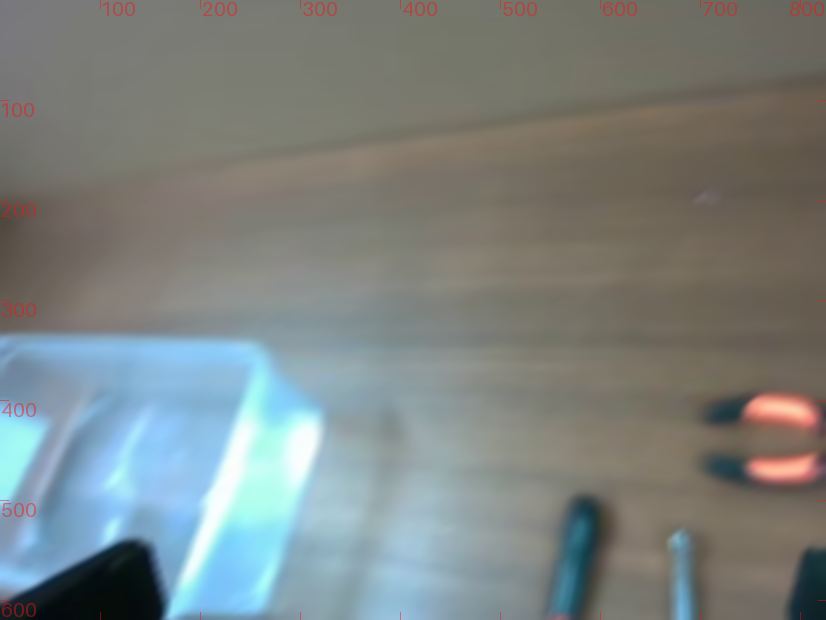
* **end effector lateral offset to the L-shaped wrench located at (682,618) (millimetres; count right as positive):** +118
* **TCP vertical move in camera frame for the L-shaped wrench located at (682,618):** down
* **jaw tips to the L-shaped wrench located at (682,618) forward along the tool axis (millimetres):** 202
